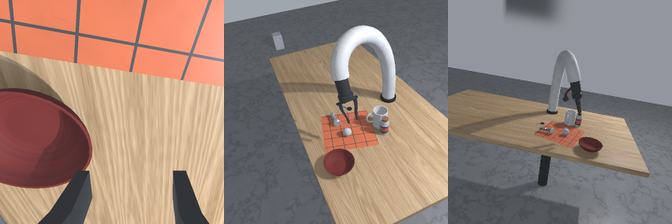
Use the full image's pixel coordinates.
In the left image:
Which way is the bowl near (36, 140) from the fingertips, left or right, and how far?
Maybe 5.0 inches left.
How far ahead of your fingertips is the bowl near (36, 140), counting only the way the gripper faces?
Close to 6.6 inches.
